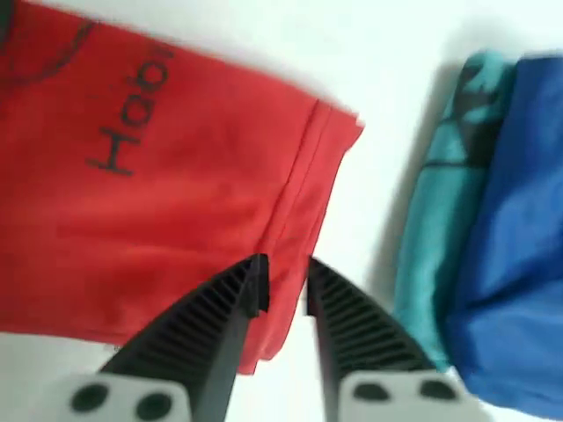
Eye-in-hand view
* **shallower of the spot at pixel (508, 151) and the spot at pixel (196, 259):** The spot at pixel (508, 151).
* **camera depth of the spot at pixel (227, 198):** 7.1 in.
* **the spot at pixel (21, 276) depth:** 6.9 in.
* **camera range to the spot at pixel (401, 166):** 7.2 in.
* **3D dist the spot at pixel (196, 259) to the spot at pixel (361, 279):** 3.2 in.
